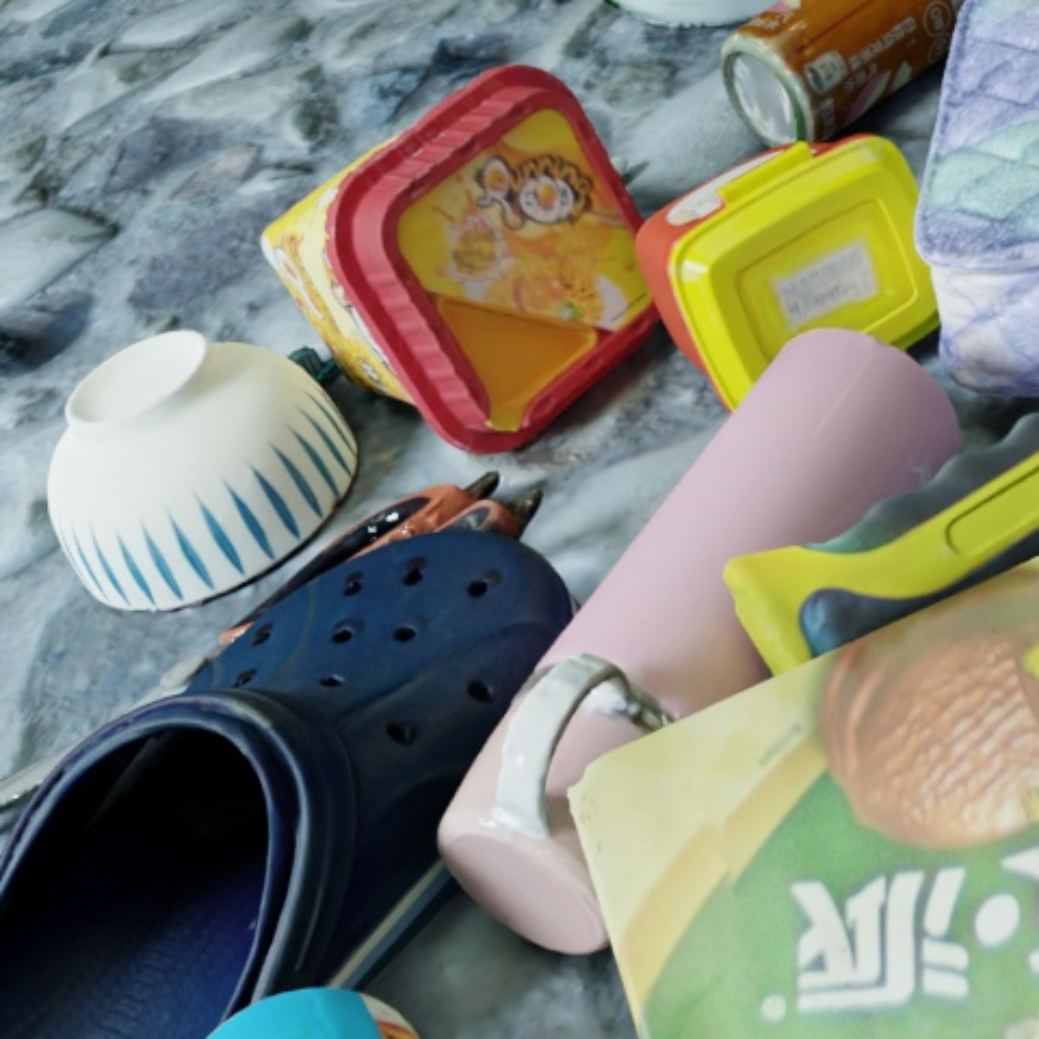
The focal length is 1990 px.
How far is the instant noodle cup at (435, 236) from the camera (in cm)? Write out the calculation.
Edges: (342, 369), (619, 172)
True span across the view ≈ 12.8 cm
Span in pixels = √((619 − 342)² + (369 − 172)²) = 340 px
Distance = focal length × true span / span in pixels = 1990 × 12.8 / 340 = 74.9 cm
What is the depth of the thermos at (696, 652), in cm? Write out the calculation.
Edges: (900, 349), (495, 919)
True span across the view ≈ 19.4 cm
Span in pixels = √((900 − 495)² + (919 − 349)²) = 699 px
Distance = focal length × true span / span in pixels = 1990 × 19.4 / 699 = 55.2 cm
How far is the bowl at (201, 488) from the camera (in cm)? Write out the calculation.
Edges: (49, 469), (358, 469)
True span across the view ≈ 11.6 cm
Span in pixels = 358 − 49 = 309 px
Distance = focal length × true span / span in pixels = 1990 × 11.6 / 309 = 74.7 cm
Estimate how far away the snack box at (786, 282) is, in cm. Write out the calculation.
Edges: (645, 280), (918, 190)
True span across the view ≈ 9.9 cm
Span in pixels = √((918 − 645)² + (280 − 190)²) = 287 px
Distance = focal length × true span / span in pixels = 1990 × 9.9 / 287 = 68.6 cm
